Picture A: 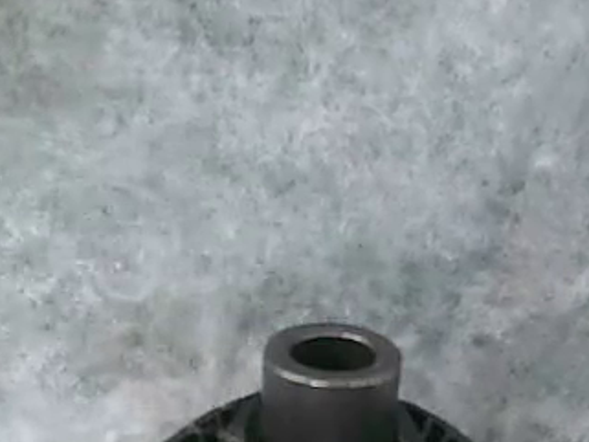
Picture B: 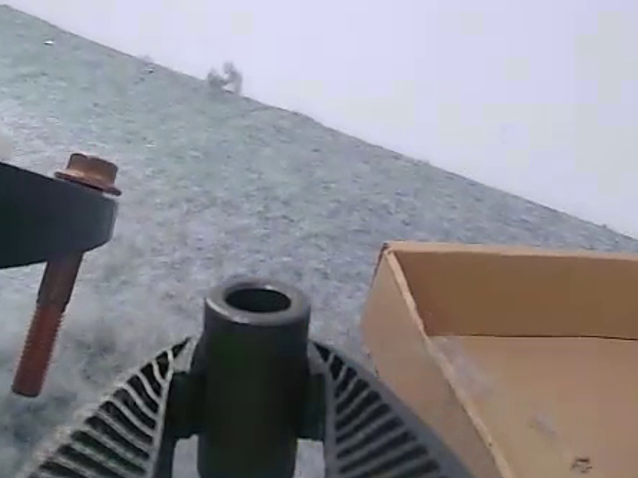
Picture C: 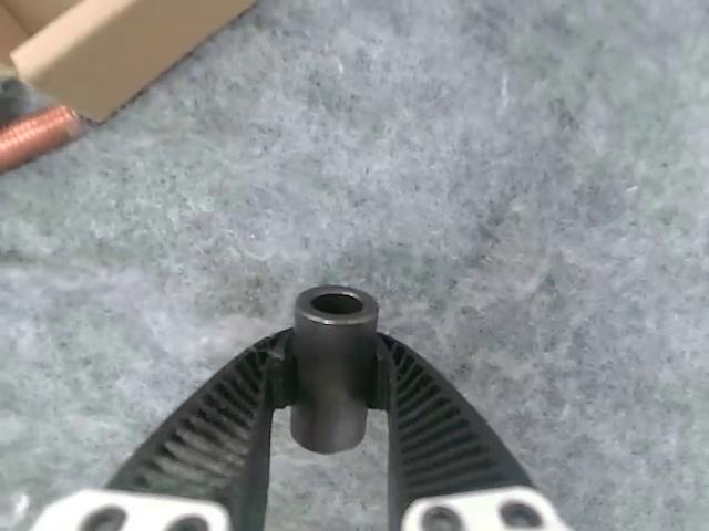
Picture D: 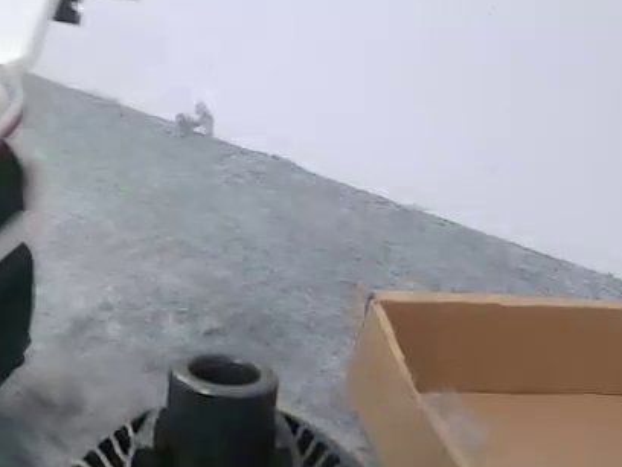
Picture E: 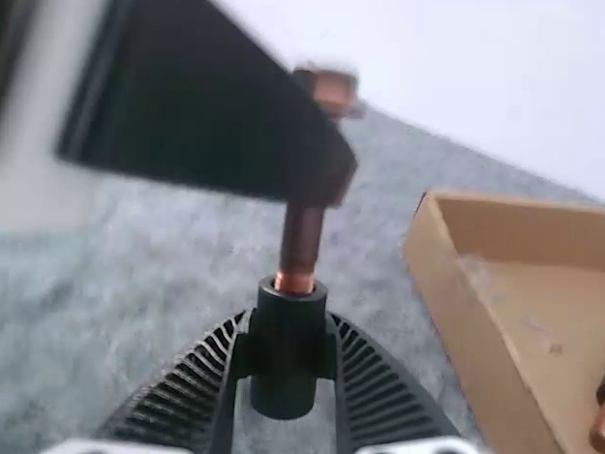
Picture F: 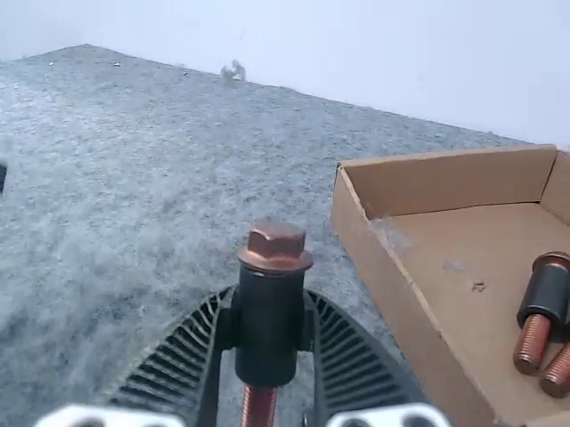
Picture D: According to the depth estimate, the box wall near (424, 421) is 18.6 centimeters from the camera.
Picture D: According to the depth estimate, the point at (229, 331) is 27.2 centimeters from the camera.
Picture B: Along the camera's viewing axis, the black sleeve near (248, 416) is 11.3 centimeters out.
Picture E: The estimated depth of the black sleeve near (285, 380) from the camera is 11.6 centimeters.
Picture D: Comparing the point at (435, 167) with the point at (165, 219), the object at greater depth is the point at (435, 167).
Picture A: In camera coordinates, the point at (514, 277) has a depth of 14.4 centimeters.
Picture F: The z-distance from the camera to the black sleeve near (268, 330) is 11.1 centimeters.
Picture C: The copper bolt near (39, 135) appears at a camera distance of 13.0 centimeters.
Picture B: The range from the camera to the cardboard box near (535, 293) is 25.8 centimeters.
